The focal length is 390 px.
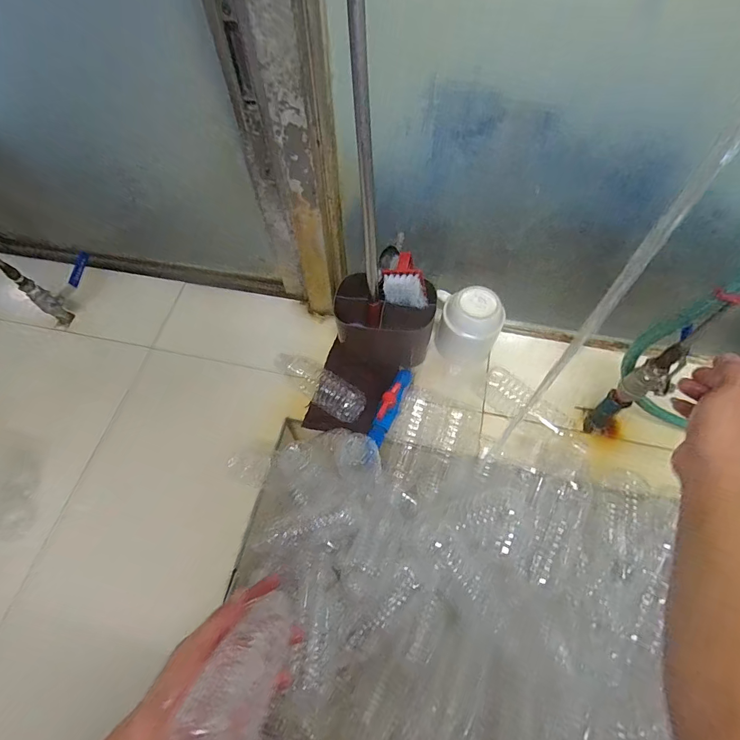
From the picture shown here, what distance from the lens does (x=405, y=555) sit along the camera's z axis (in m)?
0.531

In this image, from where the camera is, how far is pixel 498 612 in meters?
0.479

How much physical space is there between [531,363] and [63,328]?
899mm

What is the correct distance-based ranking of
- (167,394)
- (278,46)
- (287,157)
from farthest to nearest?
1. (167,394)
2. (287,157)
3. (278,46)

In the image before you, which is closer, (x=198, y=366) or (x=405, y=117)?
(x=405, y=117)

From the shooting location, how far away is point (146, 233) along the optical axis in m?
0.750

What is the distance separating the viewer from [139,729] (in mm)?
272

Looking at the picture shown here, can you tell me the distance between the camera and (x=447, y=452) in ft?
1.875

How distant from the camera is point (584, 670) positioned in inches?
17.00

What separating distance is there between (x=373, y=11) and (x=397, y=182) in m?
0.170

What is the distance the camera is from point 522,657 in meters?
0.446

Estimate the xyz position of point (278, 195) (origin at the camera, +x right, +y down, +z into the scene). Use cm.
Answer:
(-13.4, -24.5, 56.9)

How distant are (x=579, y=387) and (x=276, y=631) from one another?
0.570 metres

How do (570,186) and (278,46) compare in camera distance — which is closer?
(278,46)

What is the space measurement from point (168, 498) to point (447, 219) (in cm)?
66.6

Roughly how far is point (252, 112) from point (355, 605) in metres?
0.642

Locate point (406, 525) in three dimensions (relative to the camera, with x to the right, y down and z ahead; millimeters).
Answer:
(51, 231, 555)

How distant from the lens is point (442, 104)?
45.0 centimetres

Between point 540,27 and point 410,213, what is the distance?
8.78 inches

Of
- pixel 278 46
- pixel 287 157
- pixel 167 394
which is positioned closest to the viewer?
pixel 278 46

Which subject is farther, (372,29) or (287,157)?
(287,157)

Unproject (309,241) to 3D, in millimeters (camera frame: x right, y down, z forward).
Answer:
(-94, -190, 598)

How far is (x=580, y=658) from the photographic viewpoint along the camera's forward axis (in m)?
0.437
